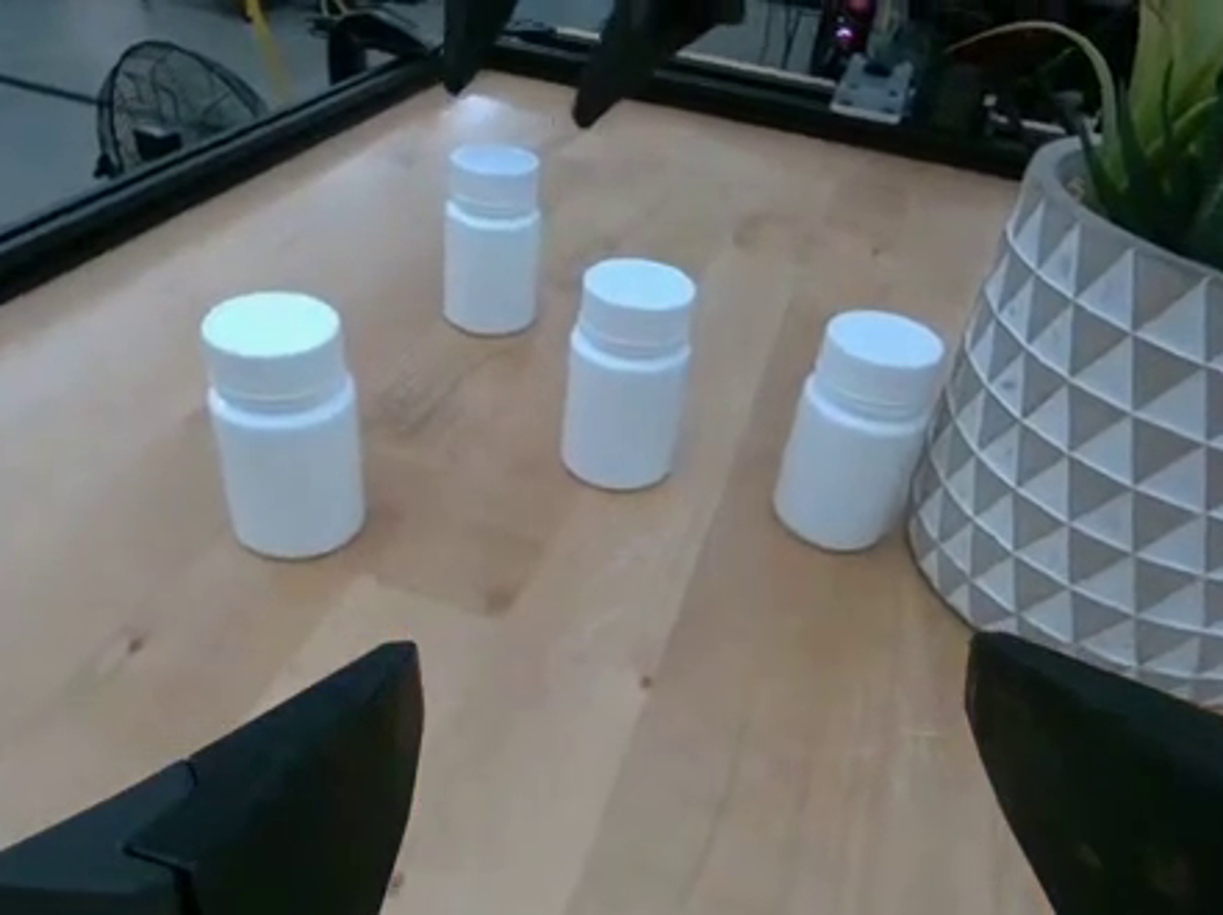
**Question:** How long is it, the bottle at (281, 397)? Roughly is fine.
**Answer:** 3 in

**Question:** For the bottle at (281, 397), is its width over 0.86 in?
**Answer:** Yes

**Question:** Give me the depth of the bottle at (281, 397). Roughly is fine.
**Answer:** 9 in

